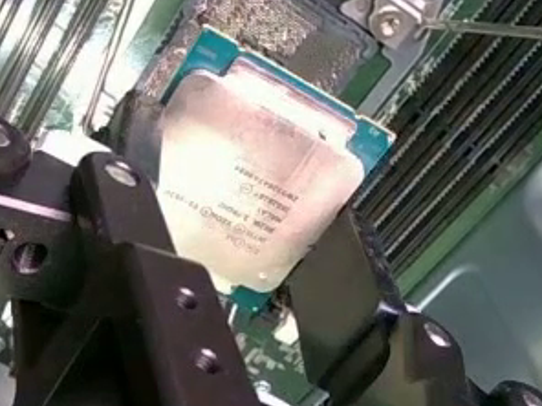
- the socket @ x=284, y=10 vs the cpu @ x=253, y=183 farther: The socket
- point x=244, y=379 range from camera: 8 centimeters
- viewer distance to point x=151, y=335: 8 centimeters
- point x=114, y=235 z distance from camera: 10 centimeters
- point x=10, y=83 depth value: 20 centimeters
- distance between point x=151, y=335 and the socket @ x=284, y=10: 14 centimeters
